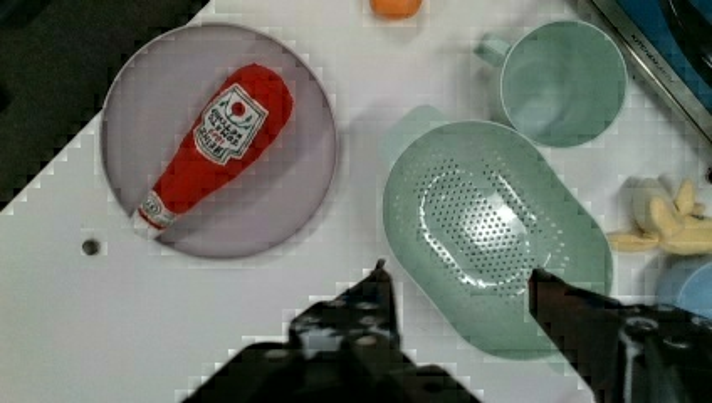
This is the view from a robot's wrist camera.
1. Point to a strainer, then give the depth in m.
(496, 235), 0.536 m
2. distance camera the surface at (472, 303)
~0.521 m
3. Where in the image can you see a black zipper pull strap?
black zipper pull strap not visible
